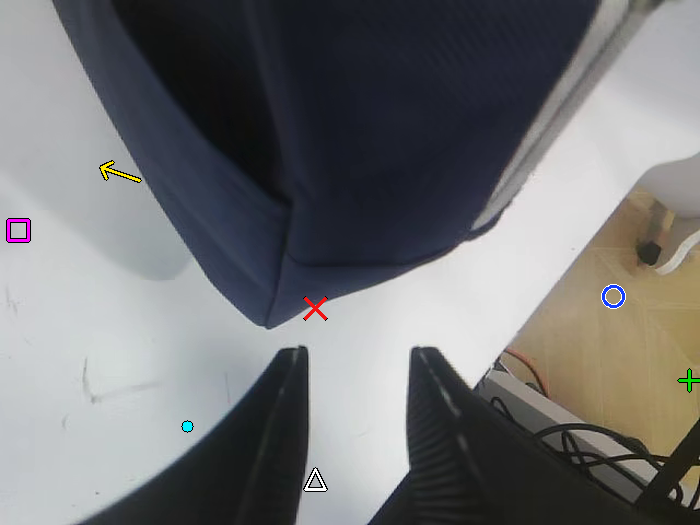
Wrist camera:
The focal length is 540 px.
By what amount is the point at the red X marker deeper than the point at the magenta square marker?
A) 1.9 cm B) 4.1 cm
B)
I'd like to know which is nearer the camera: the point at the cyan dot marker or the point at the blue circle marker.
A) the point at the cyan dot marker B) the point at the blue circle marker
A)
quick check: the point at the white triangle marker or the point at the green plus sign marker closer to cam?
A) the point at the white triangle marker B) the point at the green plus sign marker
A)
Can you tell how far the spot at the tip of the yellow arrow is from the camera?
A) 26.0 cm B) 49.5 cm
A)
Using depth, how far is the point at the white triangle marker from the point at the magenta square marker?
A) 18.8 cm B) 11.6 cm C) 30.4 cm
A)
